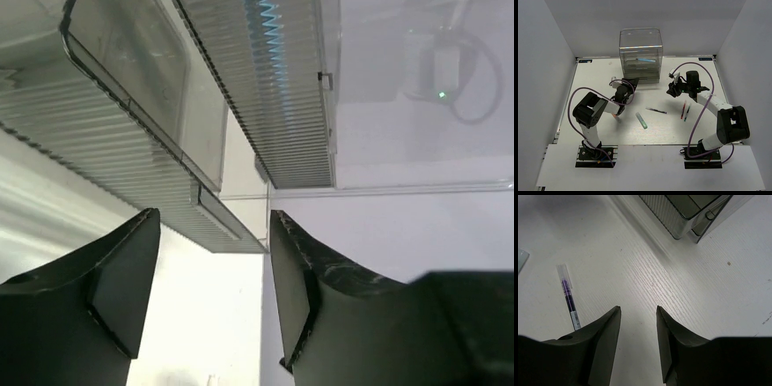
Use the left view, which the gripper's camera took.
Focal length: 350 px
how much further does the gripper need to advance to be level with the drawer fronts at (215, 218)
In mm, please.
18 mm
